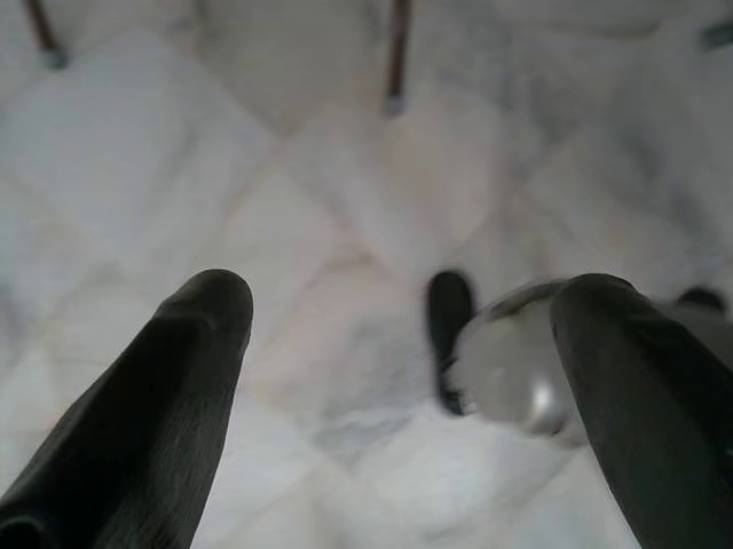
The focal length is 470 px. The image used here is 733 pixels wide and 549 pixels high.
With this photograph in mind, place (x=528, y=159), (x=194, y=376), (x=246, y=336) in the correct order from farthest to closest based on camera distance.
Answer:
1. (x=528, y=159)
2. (x=246, y=336)
3. (x=194, y=376)

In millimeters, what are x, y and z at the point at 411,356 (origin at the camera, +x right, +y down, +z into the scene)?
(56, 112, 625)

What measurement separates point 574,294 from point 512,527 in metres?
0.644

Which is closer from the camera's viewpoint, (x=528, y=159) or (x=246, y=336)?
(x=246, y=336)

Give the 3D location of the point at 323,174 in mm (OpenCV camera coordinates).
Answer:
(-62, -131, 622)

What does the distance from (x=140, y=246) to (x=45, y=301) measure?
6.02 inches

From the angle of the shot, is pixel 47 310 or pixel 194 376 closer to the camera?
pixel 194 376

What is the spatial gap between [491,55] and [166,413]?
0.667 metres

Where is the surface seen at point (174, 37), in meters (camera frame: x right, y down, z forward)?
(-0.266, -0.322, 0.633)

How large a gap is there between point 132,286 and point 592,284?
2.126 feet

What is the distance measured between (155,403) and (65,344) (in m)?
0.696

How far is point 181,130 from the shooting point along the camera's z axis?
2.053ft

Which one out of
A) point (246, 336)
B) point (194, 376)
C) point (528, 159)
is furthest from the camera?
point (528, 159)

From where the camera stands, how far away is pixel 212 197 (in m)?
0.625

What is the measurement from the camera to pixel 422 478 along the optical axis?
62.5cm

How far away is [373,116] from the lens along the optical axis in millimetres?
620

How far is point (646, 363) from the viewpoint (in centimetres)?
7.0

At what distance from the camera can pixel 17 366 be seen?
2.086 ft

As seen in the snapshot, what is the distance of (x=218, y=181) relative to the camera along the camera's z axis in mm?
624

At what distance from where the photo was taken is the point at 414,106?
619mm

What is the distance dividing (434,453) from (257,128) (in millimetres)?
497

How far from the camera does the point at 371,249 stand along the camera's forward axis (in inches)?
24.56

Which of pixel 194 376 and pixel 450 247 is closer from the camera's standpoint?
pixel 194 376
